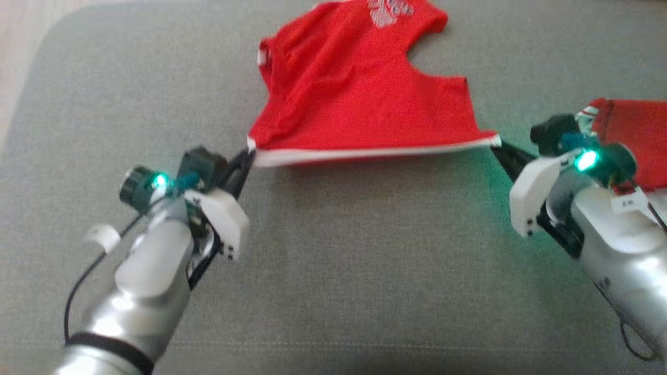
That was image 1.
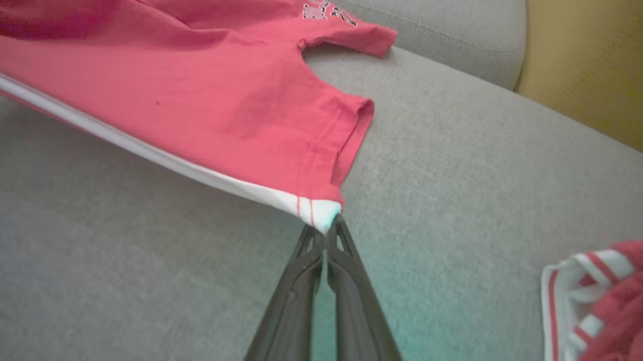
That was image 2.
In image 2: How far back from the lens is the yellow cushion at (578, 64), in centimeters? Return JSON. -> {"value_cm": 30.7}
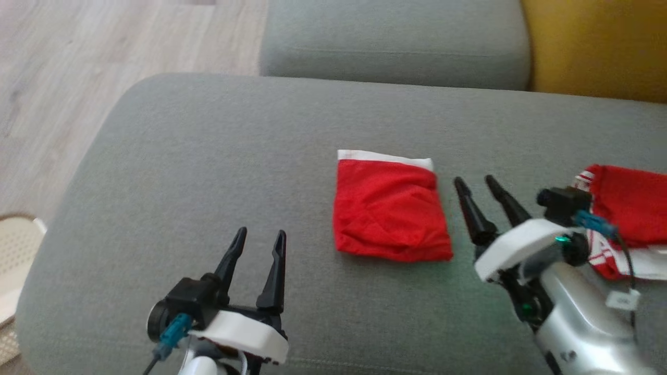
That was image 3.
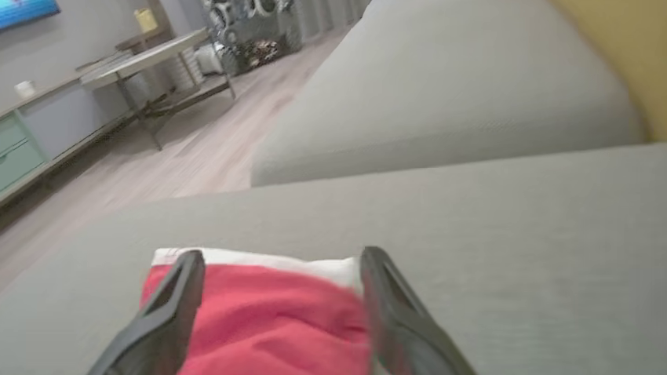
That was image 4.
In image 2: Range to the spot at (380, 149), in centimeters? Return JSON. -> {"value_cm": 17.5}
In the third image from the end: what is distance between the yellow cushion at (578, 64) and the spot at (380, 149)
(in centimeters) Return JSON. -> {"value_cm": 35.6}
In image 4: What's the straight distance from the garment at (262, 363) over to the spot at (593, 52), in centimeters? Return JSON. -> {"value_cm": 69.6}
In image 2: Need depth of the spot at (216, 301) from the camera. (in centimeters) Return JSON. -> {"value_cm": 12.0}
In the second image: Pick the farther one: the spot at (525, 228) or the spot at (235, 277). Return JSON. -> {"value": "spot at (525, 228)"}
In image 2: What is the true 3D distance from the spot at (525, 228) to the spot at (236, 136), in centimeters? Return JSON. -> {"value_cm": 19.0}
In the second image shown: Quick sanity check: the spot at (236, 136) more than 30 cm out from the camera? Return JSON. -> {"value": false}
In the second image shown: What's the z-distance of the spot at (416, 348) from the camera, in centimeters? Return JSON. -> {"value_cm": 11.7}
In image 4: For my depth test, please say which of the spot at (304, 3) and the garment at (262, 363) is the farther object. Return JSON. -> {"value": "spot at (304, 3)"}
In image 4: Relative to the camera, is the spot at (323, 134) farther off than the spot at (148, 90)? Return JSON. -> {"value": false}
